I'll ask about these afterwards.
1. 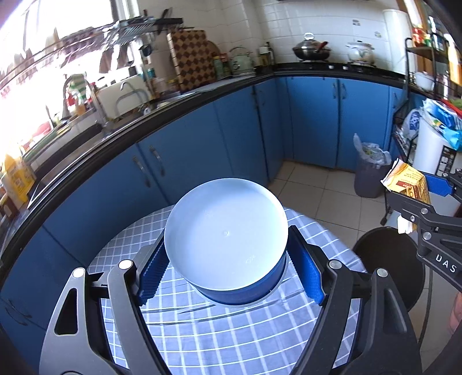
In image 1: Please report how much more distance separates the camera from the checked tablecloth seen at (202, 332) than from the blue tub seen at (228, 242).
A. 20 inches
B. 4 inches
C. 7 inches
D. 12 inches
B
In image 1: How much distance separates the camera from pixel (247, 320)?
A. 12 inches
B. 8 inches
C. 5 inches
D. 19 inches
B
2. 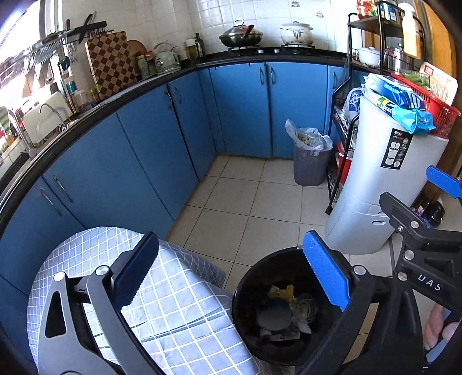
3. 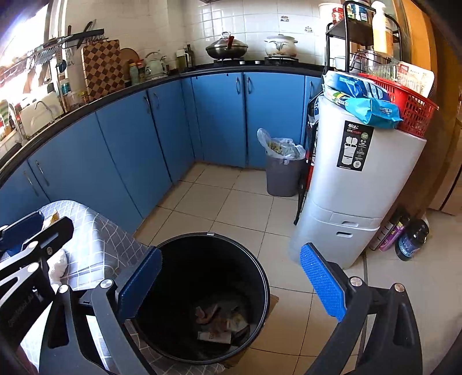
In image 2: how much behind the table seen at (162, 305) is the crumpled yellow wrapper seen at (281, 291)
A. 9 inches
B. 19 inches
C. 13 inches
A
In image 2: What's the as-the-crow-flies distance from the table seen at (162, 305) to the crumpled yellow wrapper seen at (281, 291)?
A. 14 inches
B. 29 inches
A
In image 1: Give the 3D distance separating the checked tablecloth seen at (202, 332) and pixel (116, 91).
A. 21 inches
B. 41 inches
B
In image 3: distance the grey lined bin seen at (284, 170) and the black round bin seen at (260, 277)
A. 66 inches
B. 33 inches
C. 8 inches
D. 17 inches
B
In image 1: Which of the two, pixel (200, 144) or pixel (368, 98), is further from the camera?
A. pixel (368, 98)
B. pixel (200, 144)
A
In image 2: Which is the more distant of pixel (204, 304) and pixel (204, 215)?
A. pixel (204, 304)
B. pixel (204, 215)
B
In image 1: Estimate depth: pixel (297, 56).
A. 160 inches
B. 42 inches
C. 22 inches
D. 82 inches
B
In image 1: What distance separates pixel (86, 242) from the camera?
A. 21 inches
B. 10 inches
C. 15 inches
C
